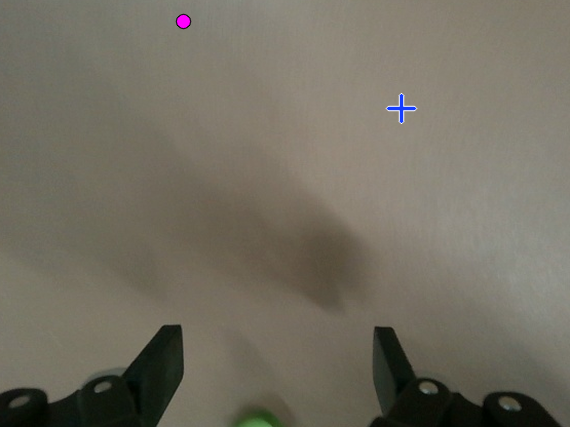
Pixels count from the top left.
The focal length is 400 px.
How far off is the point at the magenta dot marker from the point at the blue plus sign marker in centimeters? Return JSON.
{"value_cm": 9.9}

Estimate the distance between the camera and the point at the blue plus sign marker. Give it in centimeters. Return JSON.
{"value_cm": 16.7}

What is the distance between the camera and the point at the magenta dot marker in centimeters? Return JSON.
{"value_cm": 16.6}

